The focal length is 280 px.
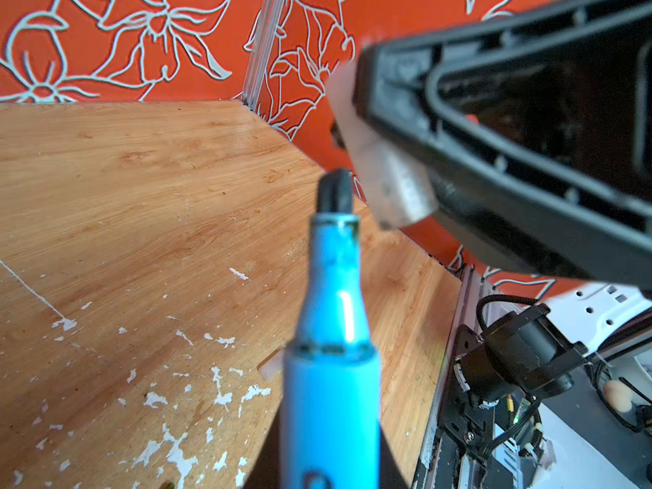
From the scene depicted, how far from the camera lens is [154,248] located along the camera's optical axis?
346 millimetres

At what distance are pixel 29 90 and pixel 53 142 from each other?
0.453ft

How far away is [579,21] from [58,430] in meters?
0.350

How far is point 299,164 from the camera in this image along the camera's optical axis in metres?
0.650

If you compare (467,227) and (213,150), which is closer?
(467,227)

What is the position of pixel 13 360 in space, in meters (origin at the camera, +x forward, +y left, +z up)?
(0.225, 0.255, -0.089)

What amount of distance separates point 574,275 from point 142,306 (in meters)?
0.346

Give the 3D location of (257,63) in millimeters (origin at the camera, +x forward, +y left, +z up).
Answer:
(740, 187, 464)

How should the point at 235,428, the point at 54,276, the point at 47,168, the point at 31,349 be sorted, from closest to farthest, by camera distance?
the point at 235,428 < the point at 31,349 < the point at 54,276 < the point at 47,168

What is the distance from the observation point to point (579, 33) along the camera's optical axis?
6.1cm

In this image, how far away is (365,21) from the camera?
594mm

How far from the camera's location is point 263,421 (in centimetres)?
27.6

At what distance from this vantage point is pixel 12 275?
0.261 m

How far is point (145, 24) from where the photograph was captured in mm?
498

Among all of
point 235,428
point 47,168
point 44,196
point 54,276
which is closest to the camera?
point 235,428

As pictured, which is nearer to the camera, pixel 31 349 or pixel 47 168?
pixel 31 349

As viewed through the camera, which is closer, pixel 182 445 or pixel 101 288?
pixel 182 445

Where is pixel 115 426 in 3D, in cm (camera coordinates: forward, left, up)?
(22.7, 17.2, -13.8)

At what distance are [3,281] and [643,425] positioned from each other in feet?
3.183

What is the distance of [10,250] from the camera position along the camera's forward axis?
0.896ft

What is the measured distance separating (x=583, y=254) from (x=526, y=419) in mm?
408

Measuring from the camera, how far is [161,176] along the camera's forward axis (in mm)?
431

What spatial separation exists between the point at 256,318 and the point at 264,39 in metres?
0.695
